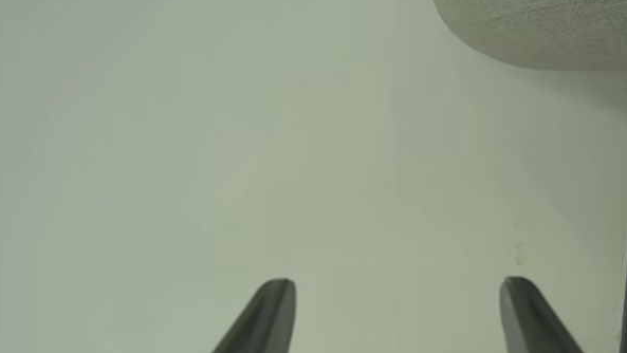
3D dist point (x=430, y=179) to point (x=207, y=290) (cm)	28.8
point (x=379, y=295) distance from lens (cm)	62.4
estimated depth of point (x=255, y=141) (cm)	58.1
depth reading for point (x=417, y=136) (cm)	58.4
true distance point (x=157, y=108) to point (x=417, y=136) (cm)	26.8
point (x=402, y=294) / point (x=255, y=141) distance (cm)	24.9
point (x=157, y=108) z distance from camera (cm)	57.3
